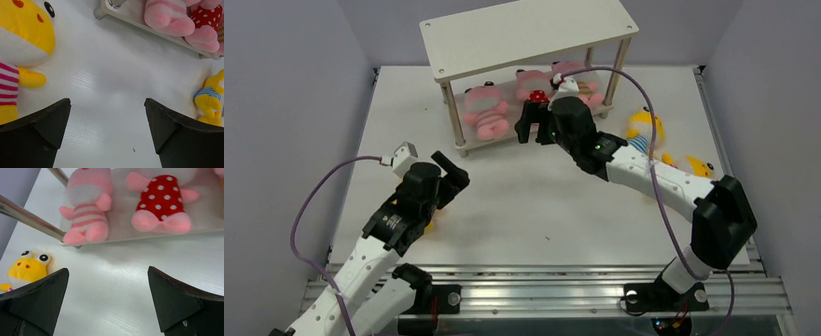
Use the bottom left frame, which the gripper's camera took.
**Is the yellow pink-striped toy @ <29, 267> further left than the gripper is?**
Yep

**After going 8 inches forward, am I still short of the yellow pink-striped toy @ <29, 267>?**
Nope

